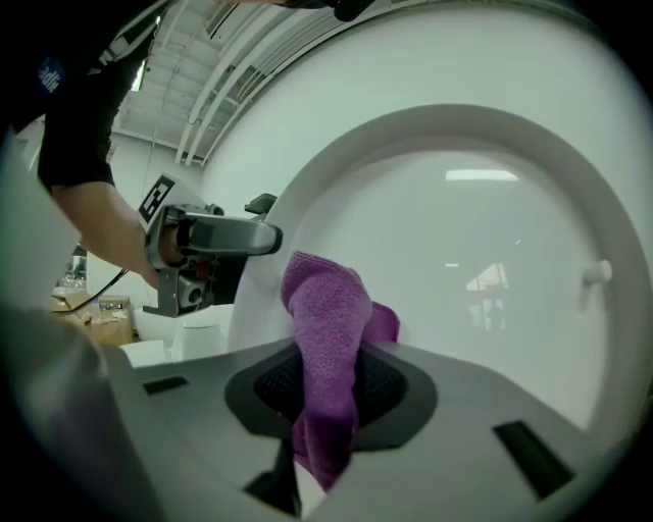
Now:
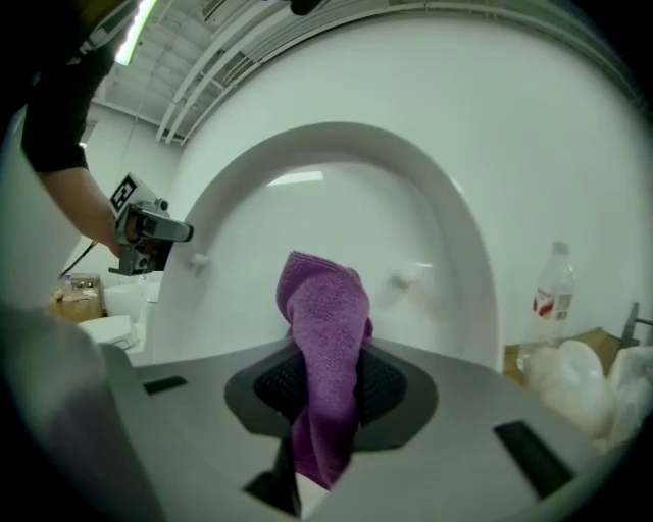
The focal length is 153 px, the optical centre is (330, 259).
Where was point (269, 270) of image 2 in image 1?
[452, 302]
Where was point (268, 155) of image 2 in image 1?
[395, 137]
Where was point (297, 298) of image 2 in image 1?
on the gripper
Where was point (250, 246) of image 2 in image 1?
[405, 267]
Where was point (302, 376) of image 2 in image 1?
on the gripper
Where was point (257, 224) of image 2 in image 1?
[410, 233]
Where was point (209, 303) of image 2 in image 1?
hidden
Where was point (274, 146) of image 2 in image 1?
[405, 125]
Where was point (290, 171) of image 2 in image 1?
[437, 160]
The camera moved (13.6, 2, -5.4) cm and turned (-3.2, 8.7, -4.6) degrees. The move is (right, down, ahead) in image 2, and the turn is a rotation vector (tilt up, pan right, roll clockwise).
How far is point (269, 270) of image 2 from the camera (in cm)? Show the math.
Match in image 1: (452, 302)
Lens distortion: too large to triangulate
Estimated depth ~ 15.9 cm
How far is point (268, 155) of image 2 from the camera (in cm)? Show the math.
Match in image 1: (395, 137)
Lens distortion: too large to triangulate
Estimated depth ~ 17.4 cm
